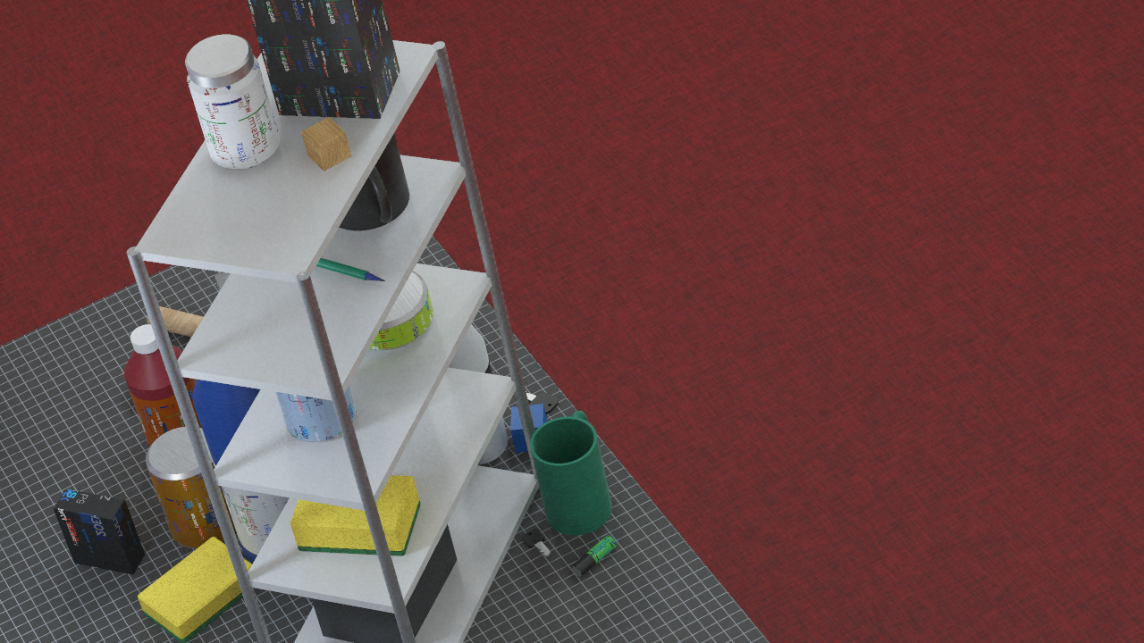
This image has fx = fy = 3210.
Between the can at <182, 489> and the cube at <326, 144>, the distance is 0.58 m.
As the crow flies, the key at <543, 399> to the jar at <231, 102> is 0.71 m.
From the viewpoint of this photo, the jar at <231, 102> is 2.72 m away.
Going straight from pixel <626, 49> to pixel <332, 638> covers 1.86 m.
